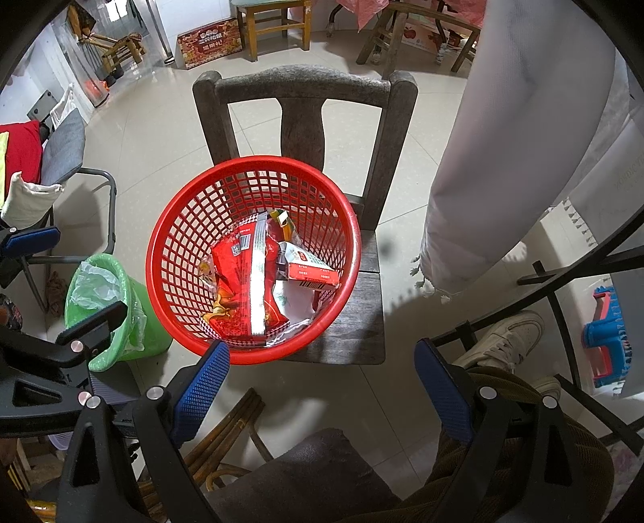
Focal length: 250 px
From where the camera stands, is the surface at (395, 258) or the surface at (420, 135) closer? The surface at (395, 258).
how far away is the surface at (278, 135) from the camera in this shot
Measure in mm. 806 mm.
Where along the depth axis is the surface at (356, 474), counting from the camera? Measure in mm. 169 mm.
Depth of the surface at (302, 436) from the viewer? Measure in mm. 541 mm.
Order the surface at (246, 404) and the surface at (130, 158) by distance to the camera: which is closest? The surface at (246, 404).
